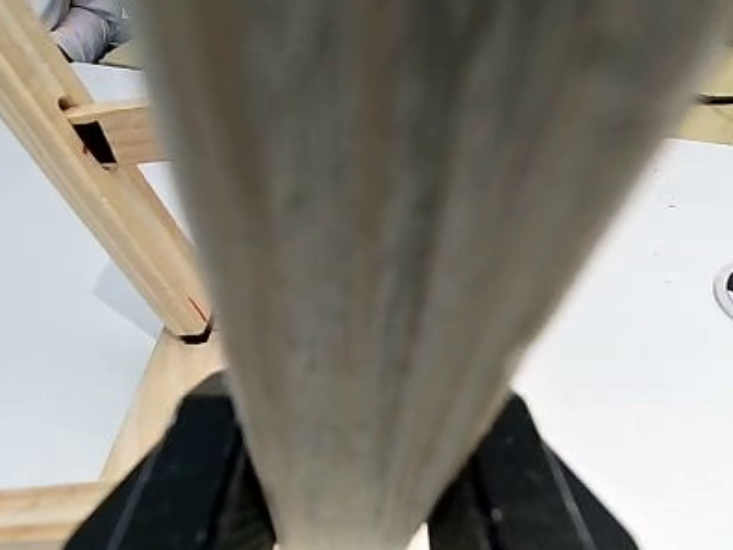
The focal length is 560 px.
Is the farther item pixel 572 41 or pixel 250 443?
pixel 250 443

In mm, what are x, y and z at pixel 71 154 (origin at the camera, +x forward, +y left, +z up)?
(225, 116, 47)

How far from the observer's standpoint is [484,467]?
6.2cm

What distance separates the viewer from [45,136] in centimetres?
21.9

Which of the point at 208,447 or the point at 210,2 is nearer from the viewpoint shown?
the point at 210,2

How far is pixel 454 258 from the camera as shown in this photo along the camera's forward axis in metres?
0.05

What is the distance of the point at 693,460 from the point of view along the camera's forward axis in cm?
22.1

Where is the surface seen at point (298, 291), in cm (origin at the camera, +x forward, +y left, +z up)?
(5.2, 0.6, -0.2)

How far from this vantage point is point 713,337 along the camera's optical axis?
0.26 metres

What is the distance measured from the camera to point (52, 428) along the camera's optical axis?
0.29m

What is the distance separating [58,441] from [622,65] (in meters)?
0.32

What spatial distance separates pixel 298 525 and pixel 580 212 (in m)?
0.05

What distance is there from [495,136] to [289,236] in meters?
0.02

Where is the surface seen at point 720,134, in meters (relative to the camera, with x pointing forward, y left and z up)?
(0.364, -0.219, 0.085)

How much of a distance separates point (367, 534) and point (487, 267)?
43 mm

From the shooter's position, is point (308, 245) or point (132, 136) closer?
point (308, 245)

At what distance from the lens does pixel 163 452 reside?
62 millimetres

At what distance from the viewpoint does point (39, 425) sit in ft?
0.96

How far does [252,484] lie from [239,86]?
0.04 meters

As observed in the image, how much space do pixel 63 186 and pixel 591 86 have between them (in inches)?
9.31

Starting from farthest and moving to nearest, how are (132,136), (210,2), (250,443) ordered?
(132,136)
(250,443)
(210,2)

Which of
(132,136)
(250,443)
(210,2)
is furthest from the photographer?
(132,136)

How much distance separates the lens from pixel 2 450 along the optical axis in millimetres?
286
